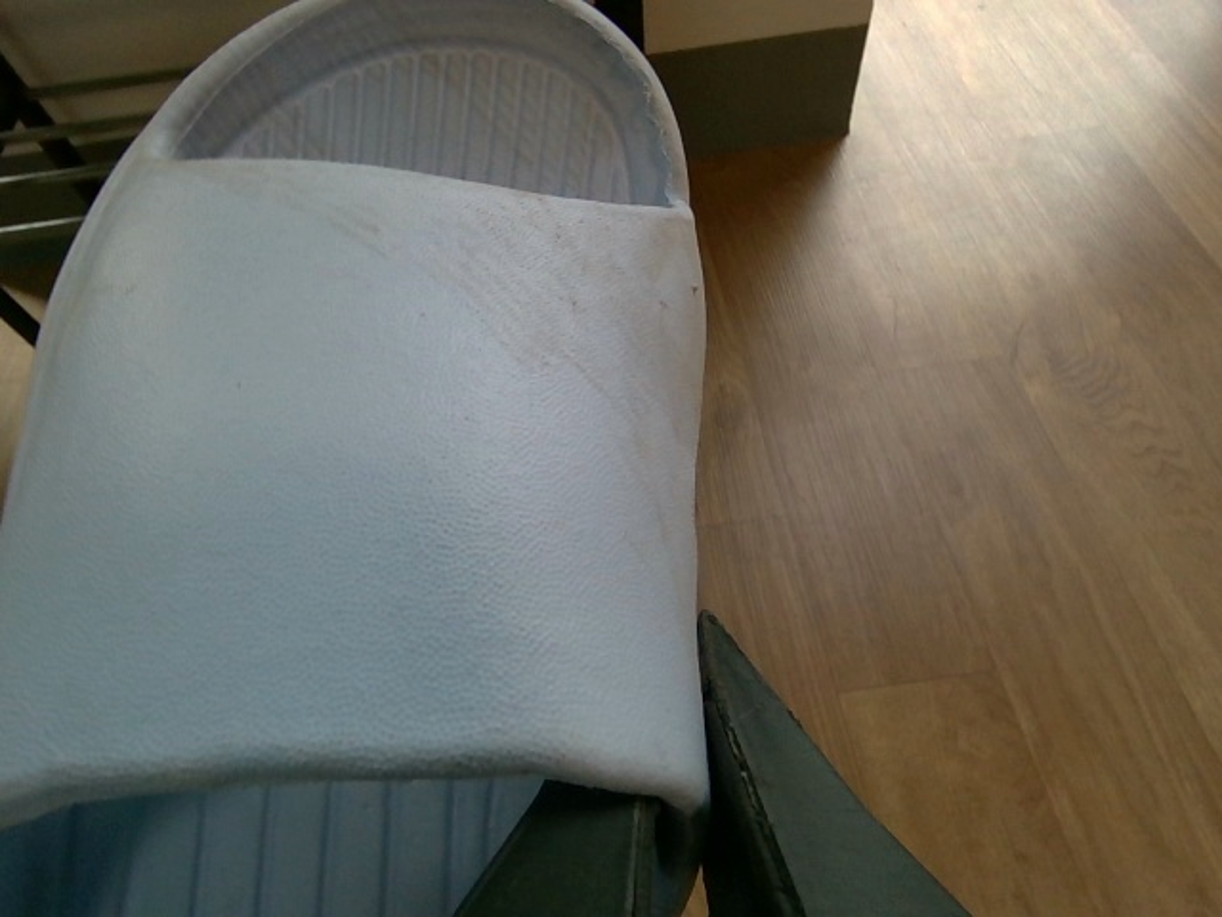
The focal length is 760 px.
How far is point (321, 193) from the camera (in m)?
0.086
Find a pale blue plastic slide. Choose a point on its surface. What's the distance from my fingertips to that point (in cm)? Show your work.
Where the fingertips would meet: pixel (671, 638), depth ≈ 10.0 cm
Pale blue plastic slide: pixel (363, 497), depth ≈ 6.9 cm
Forward = object depth - fingertip depth = 6.9 - 10.0 = -3.1 cm
Right of the fingertips ≈ -3.0 cm
Down from the fingertips ≈ -2.0 cm
Total distance = √(forward² + right² + down²) = √((-3.1)² + (-3.0)² + (-2.0)²) = 4.8 cm
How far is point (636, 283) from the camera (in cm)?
9.2
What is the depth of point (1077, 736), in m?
0.479
